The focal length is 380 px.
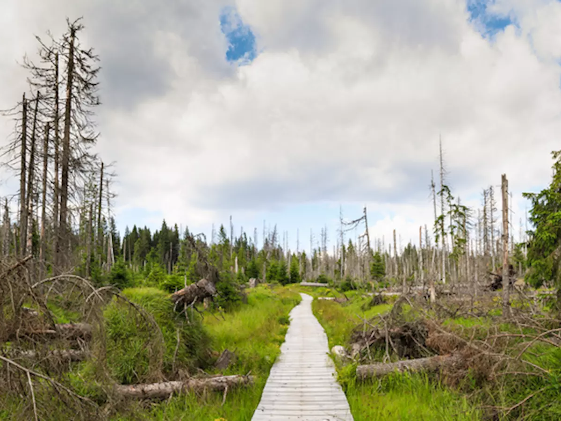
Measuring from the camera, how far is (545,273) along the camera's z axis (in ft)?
34.1

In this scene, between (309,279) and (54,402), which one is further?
(309,279)

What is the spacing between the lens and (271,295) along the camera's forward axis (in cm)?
2810

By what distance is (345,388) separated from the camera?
8238 mm

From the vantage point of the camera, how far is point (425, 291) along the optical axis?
21.4 metres

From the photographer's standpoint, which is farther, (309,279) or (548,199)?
(309,279)

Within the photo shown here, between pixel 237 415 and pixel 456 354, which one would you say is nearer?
pixel 237 415

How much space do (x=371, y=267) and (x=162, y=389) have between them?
156ft

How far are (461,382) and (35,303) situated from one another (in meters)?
7.80

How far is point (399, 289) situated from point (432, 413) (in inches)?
1076

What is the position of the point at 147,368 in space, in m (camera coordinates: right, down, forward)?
(-2.75, 3.27, 7.85)

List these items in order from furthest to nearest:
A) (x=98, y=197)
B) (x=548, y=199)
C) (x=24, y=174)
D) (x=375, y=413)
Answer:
(x=98, y=197) → (x=24, y=174) → (x=548, y=199) → (x=375, y=413)

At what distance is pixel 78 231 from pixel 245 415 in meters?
14.6

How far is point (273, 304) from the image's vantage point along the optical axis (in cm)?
2134

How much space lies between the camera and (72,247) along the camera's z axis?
15401 mm

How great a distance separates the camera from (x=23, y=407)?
344 cm

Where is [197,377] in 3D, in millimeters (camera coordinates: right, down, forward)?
(-1740, 3472, 7925)

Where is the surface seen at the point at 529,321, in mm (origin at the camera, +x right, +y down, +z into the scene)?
(6613, 2955, 10199)

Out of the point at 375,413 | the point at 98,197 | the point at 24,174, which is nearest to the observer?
the point at 375,413

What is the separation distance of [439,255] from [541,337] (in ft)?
205

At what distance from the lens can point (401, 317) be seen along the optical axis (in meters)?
10.8

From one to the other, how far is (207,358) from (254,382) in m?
2.00

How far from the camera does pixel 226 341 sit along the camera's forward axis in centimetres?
1187
